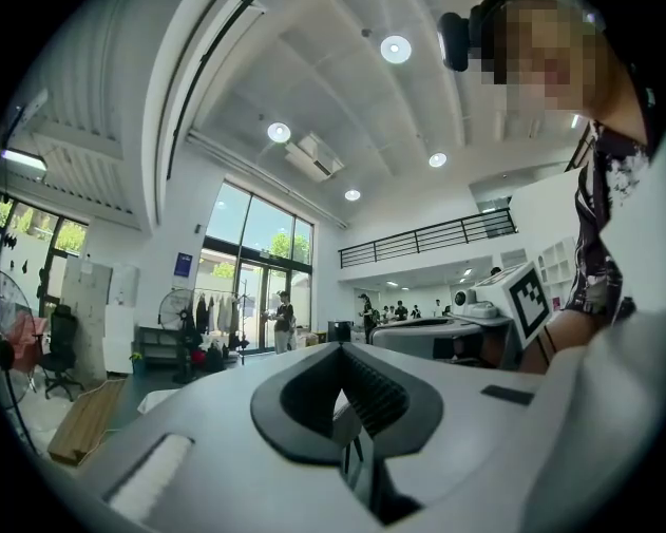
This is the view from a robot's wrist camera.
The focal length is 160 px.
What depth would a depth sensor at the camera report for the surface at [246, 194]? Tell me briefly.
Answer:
Estimated at 4.15 m.
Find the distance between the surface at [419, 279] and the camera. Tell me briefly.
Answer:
5.50 m.
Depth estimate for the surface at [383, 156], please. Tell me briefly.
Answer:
4.58 m, roughly.
